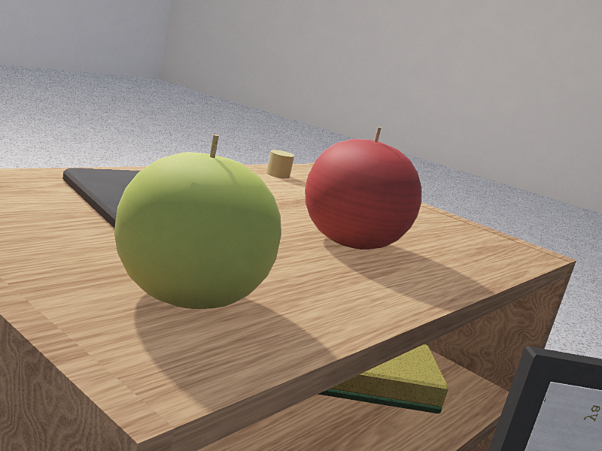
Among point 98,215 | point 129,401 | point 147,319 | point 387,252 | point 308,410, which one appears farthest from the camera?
point 308,410

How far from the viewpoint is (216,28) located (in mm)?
4573

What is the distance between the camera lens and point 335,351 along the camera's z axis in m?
0.279

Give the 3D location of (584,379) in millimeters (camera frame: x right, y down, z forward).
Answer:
(101, 55, 221)

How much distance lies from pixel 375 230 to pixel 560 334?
1275 millimetres

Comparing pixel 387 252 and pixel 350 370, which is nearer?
pixel 350 370

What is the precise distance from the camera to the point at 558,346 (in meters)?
1.426

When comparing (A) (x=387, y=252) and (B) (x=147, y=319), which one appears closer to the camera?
(B) (x=147, y=319)

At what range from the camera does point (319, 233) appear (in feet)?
1.465

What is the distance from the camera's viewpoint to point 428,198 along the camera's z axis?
270.4cm

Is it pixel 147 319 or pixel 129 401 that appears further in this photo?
pixel 147 319

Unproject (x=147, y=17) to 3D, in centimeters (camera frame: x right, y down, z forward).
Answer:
(-115.1, -156.4, 465.8)

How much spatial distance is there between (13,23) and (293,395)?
4.209m

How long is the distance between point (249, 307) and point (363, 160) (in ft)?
0.454

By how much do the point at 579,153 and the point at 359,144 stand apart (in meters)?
3.270

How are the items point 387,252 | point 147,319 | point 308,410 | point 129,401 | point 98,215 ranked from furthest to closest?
point 308,410 → point 387,252 → point 98,215 → point 147,319 → point 129,401

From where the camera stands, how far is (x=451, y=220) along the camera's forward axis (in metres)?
0.573

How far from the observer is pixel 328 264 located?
38.8cm

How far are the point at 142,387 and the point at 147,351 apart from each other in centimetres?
2.5

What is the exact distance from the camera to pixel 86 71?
4.376m

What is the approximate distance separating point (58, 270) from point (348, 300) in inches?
5.88

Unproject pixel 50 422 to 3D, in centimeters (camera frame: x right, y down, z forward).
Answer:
(-9.3, 7.3, 22.9)

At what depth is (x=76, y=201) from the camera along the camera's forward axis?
0.401m
